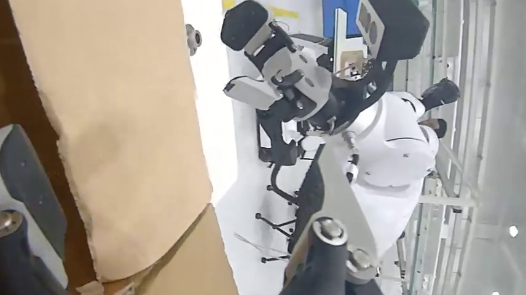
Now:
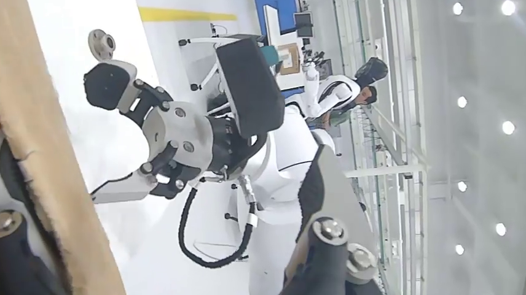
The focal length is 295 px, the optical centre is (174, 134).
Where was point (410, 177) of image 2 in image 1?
[459, 211]
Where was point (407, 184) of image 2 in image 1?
[454, 218]
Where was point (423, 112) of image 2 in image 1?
[486, 144]
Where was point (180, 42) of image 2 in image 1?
hidden
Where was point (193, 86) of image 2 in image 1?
hidden
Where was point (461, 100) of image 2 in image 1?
out of view
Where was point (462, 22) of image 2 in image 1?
out of view
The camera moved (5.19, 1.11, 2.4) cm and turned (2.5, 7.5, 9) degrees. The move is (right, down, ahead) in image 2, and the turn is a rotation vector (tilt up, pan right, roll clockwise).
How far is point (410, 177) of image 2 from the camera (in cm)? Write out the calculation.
Match in image 1: (459, 211)
Lens distortion: too large to triangulate
Depth ≈ 560.1 cm
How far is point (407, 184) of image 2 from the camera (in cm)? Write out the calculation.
Match in image 1: (454, 218)
Lens distortion: too large to triangulate
Depth ≈ 565.5 cm
